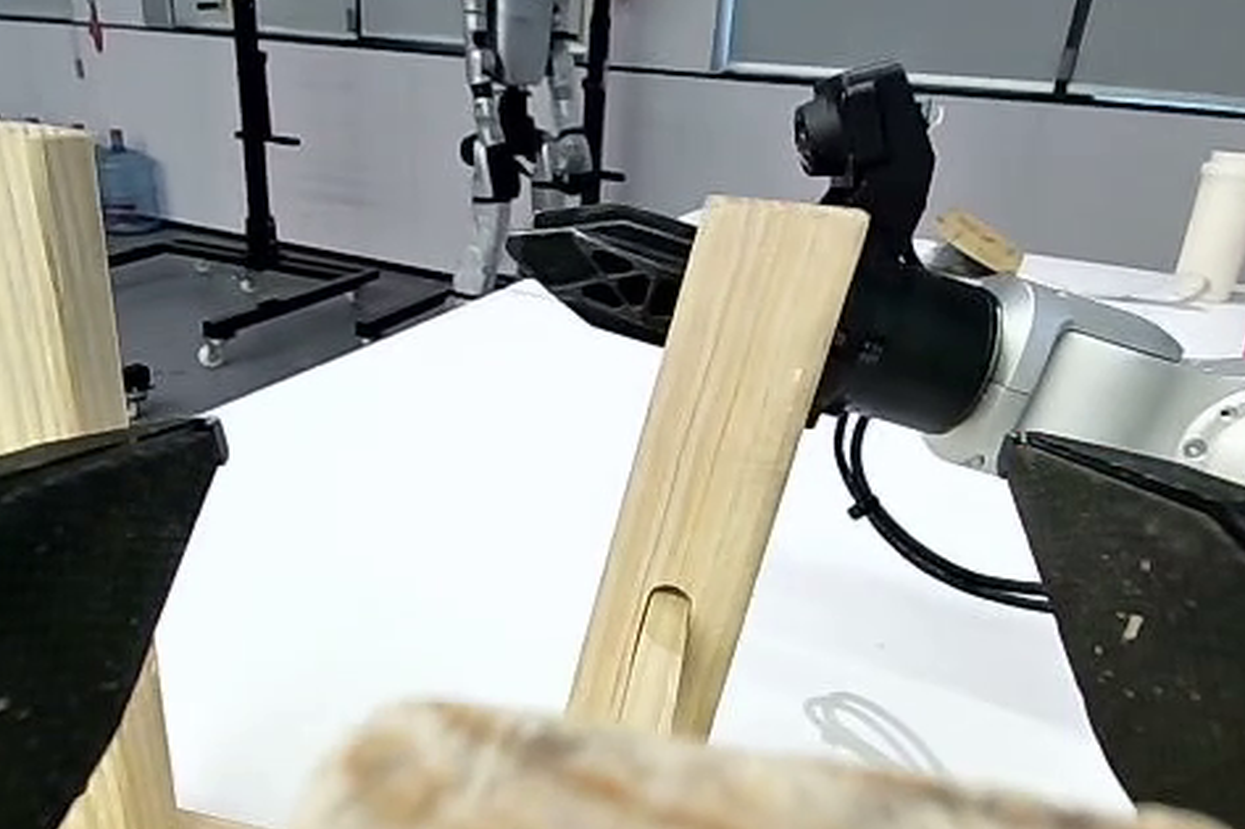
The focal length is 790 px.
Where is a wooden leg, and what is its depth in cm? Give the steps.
Pixel: (769, 272)
Edges: (641, 441), (784, 486)
Size in the image = √((784 − 641)² + (486 − 441)²) = 150 px
True size ≈ 3.3 cm
Depth = focal length × true size / size in the image = 790 × 3.3 / 150 = 17.4 cm
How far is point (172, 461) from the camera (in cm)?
8.7
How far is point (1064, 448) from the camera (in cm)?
8.8
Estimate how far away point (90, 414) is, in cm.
17.9
